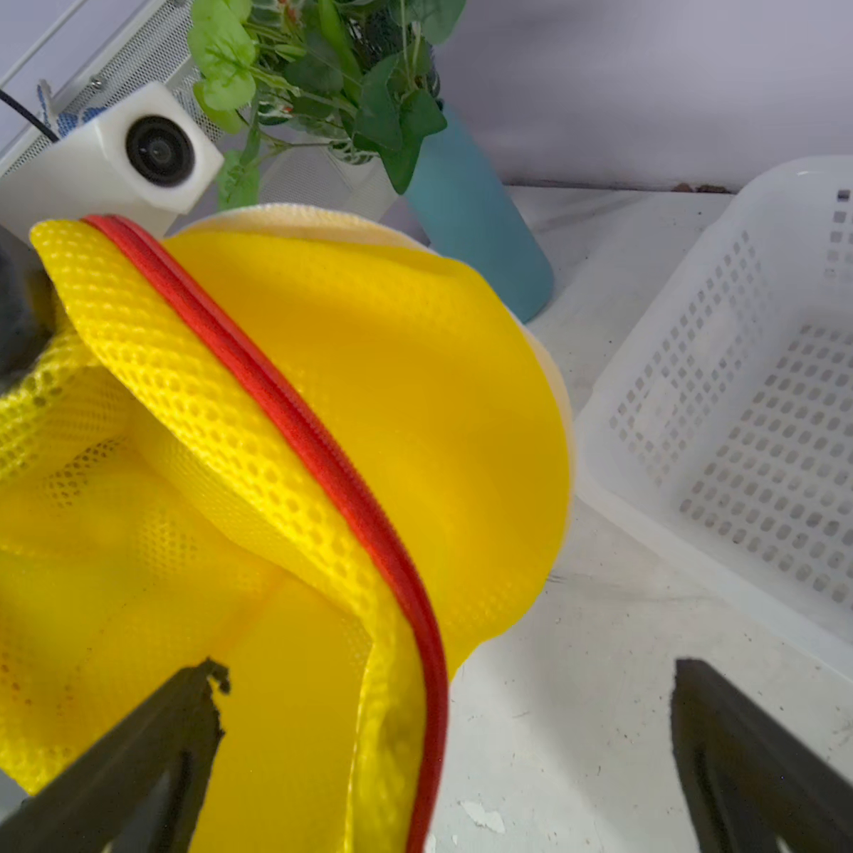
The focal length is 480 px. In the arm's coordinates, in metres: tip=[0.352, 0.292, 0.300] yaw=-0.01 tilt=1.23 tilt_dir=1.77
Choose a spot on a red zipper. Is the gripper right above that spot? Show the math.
Red zipper: pixel (199, 311)
Going straight down, the gripper lands at: (438, 689)
Offset right in the image ≈ -0.012 m
Offset up in the image ≈ 0.047 m
Image right, in the arm's axes = (cos(yaw), sin(yaw)) = (cos(-0.01), sin(-0.01)) = (1.000, -0.010)
Image up, in the arm's axes = (-sin(yaw), cos(yaw)) = (0.010, 1.000)
Move = offset right · image right + offset up · image up = -0.012 · (1.000, -0.010) + 0.047 · (0.010, 1.000) = (-0.012, 0.047) m
Goal = tip + move = (0.352, 0.292) + (-0.012, 0.047) = (0.340, 0.339) m
Distance to move = √((-0.012)² + 0.047²) = 0.049 m
Lined up (within 0.02 m)? 0.049 ≥ 0.02, so no
